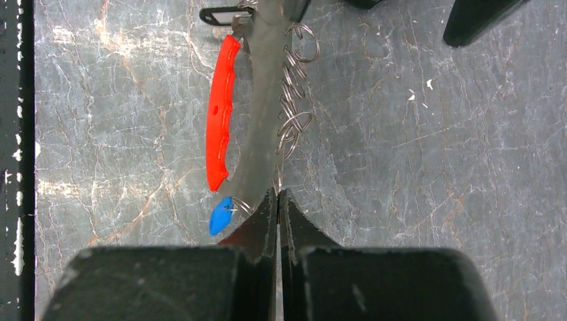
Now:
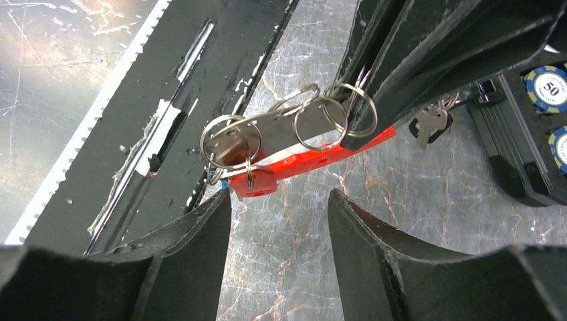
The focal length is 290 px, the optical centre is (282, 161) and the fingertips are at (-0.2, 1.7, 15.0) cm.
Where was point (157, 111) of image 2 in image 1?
out of view
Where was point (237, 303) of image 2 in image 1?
[126, 191]
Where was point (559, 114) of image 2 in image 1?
out of view
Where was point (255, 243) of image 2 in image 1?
[120, 131]
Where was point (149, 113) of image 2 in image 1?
out of view
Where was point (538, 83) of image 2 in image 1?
out of view
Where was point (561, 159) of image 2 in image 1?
out of view
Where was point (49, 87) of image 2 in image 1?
out of view
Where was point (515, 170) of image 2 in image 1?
out of view
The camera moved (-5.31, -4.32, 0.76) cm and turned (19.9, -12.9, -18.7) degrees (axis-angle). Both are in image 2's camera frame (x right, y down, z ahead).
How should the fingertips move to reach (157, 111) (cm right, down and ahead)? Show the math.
In image 1: out of view, so can't triangulate
Depth by eye ≈ 27.1 cm
Right of the camera = (x - centre x) · depth / focal length = (157 - 282) · 27.1 / 290 = -11.7 cm
Down from the camera = (y - centre y) · depth / focal length = (111 - 161) · 27.1 / 290 = -4.7 cm
From the fingertips = (right, down, depth) - fingertips = (-11.7, -4.7, 27.1) - (-0.2, 1.7, 15.0) = (-11.5, -6.4, 12.1) cm
Between the fingers? no
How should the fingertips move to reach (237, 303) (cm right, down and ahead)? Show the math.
In image 1: (126, 191)
Lens distortion: small
Without the rotation = (126, 191) rotated by (-19.9, 12.9, 18.7) degrees = (177, 249)
Disparity in x = 177 - 237 = -60 px
Pixels from centre = 177 - 282 = -105 px
Depth = (focal length · move right - pixels from centre · move ahead) / disparity = (290 · (-5.31) - (-105) · 0.76) / (-60) = (-1539.9 - (-79.8)) / (-60) = -1460.1 / (-60) = 24.3 cm
Right of the camera = (x - centre x) · depth / focal length = (237 - 282) · 24.3 / 290 = -3.8 cm
Down from the camera = (y - centre y) · depth / focal length = (303 - 161) · 24.3 / 290 = 11.9 cm
From the fingertips = (right, down, depth) - fingertips = (-3.8, 11.9, 24.3) - (-0.2, 1.7, 15.0) = (-3.6, 10.2, 9.3) cm
Between the fingers? no
